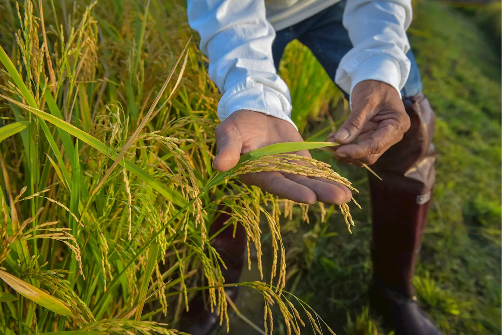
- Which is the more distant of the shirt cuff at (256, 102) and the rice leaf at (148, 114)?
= shirt cuff
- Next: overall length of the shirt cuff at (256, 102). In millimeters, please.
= 100
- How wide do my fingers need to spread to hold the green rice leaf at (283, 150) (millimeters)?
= 11
